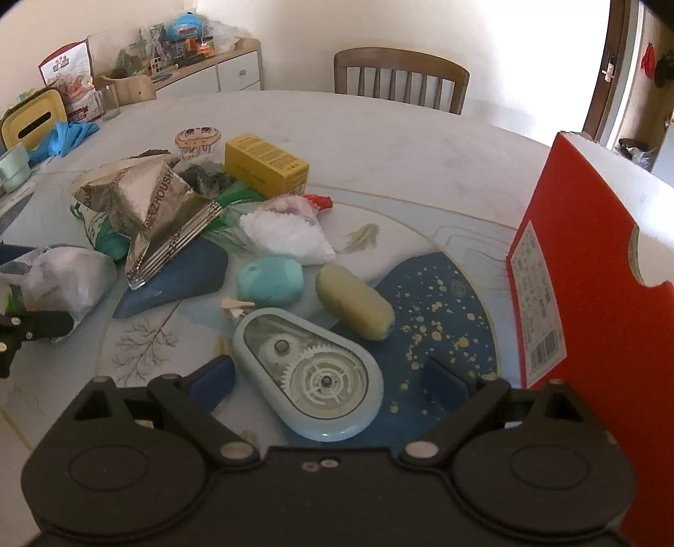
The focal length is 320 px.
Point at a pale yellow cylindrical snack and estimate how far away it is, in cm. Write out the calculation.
Location: (342, 293)
Endpoints: (317, 274), (391, 330)
Size in the image = sqrt((391 - 317)^2 + (330 - 274)^2) = 93 px
True size: about 5.1 cm
Depth = focal length * true size / size in the image = 320 * 5.1 / 93 = 17.5 cm
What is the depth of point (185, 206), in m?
0.205
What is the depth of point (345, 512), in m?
0.041
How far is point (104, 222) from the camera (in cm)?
18.4
